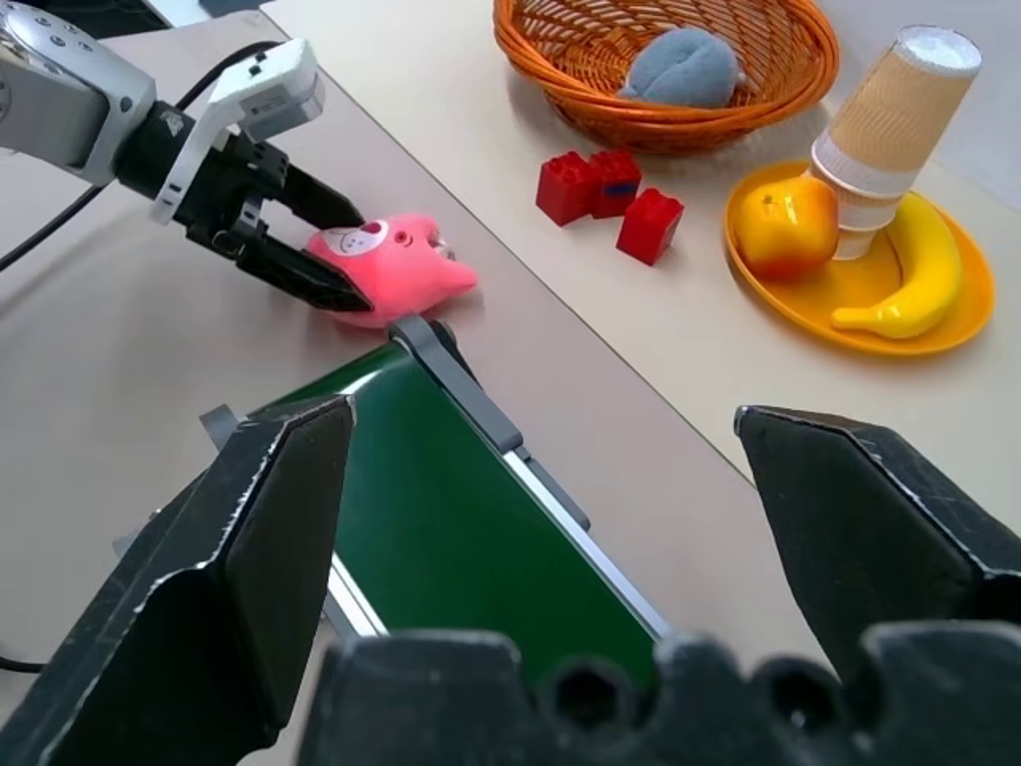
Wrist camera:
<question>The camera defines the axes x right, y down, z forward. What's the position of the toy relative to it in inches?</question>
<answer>(4.0, -4.5, 16.9)</answer>
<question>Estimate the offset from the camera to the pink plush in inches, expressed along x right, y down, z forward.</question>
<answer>(-2.5, -2.8, 14.4)</answer>
